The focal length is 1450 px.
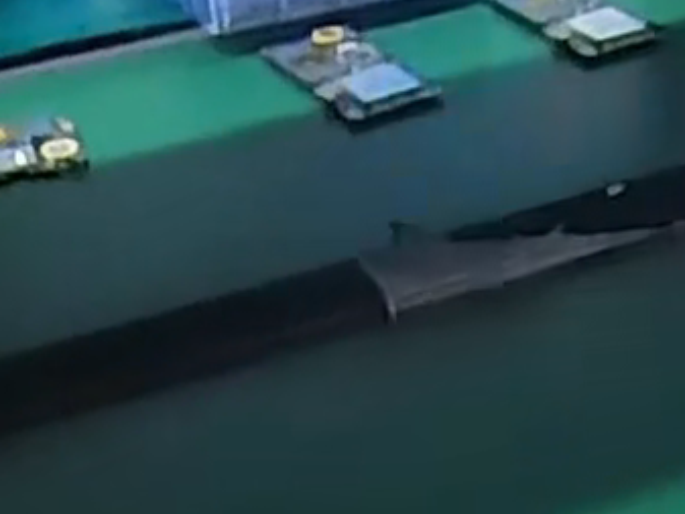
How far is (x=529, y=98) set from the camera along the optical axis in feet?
2.957

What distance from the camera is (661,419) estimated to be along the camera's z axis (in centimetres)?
83.0

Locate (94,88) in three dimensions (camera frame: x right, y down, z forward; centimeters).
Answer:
(-15.1, -10.3, 88.5)

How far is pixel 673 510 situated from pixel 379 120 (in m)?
0.338

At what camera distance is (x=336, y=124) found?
2.782 feet

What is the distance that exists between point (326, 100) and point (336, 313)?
0.686 ft

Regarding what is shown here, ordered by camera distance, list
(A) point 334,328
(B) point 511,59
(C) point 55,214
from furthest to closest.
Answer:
1. (B) point 511,59
2. (C) point 55,214
3. (A) point 334,328

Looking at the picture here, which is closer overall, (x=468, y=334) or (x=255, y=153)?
(x=468, y=334)

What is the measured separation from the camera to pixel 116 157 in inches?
32.31

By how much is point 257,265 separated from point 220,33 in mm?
170

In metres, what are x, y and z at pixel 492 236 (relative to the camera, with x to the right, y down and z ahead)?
(0.075, -0.010, 0.724)

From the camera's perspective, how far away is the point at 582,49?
90.3 cm

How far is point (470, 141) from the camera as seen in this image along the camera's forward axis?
0.887 metres

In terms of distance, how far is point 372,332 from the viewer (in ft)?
2.292

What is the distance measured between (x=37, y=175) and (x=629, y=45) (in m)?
0.370

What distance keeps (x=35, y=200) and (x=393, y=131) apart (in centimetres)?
21.4

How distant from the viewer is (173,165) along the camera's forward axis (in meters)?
0.826

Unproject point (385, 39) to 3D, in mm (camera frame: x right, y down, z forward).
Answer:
(27, -138, 921)

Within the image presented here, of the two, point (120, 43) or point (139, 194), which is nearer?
point (139, 194)

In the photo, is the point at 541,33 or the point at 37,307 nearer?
the point at 37,307

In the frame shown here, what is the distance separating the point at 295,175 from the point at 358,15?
17.6 cm

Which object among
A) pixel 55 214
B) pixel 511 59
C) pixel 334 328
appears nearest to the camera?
pixel 334 328

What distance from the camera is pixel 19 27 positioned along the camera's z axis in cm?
119.3
